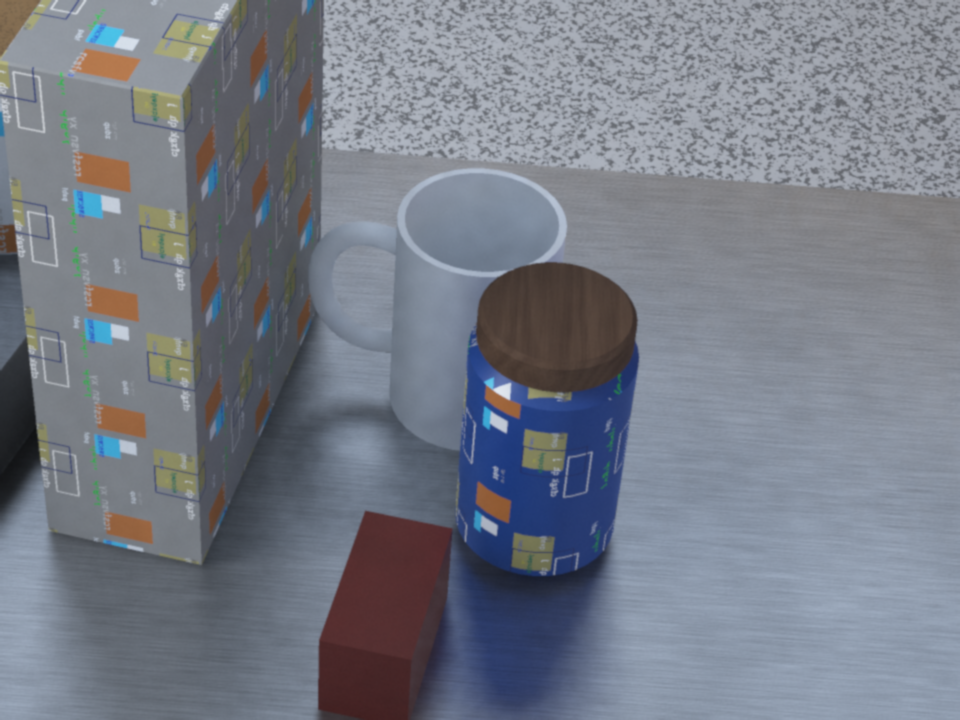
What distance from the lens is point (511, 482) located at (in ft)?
2.672

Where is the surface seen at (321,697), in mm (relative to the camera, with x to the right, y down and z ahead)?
(-58, 123, 795)

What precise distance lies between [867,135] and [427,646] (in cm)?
137.1

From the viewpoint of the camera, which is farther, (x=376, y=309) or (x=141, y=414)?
(x=376, y=309)

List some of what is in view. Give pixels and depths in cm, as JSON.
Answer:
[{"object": "jar", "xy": [546, 418], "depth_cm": 78.8}]

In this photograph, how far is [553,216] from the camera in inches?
34.34

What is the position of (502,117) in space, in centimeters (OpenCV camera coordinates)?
(2.1, -23.0, 207.0)

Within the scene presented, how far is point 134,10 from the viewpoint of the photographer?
0.728 meters

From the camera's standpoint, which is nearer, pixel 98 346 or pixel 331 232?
pixel 98 346

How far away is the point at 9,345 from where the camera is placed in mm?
931

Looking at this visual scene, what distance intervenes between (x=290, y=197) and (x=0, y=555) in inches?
7.08

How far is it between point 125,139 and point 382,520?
187 mm

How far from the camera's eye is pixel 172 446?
2.642 ft

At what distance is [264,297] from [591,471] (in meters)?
0.150

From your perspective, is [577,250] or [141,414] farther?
[577,250]

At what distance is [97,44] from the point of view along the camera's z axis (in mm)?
712

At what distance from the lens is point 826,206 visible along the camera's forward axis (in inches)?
40.73

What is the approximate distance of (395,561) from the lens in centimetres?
80.2
